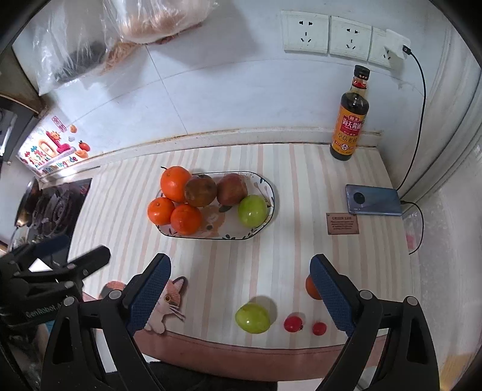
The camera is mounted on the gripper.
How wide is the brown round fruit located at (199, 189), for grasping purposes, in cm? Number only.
6.3
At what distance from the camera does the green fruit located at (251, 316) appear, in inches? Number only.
10.3
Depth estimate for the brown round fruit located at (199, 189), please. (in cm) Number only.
34.0
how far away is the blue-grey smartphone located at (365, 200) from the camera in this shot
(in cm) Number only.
35.9
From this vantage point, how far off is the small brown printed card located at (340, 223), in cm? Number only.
35.5
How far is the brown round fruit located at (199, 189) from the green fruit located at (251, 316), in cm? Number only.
24.3
